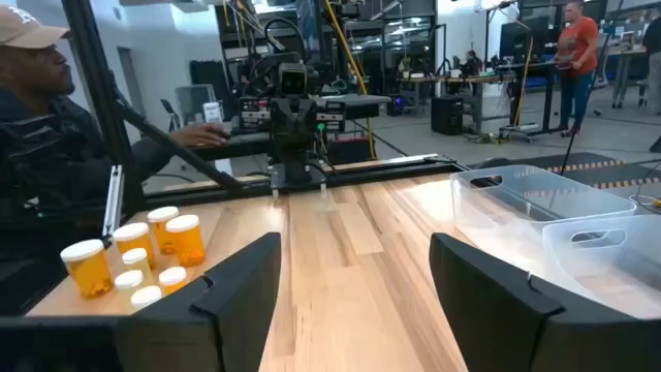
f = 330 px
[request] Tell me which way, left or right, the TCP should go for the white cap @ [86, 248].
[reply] Left.
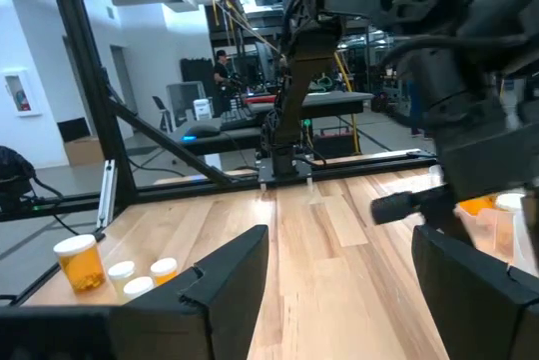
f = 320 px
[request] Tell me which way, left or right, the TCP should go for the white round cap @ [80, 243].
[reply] Left.
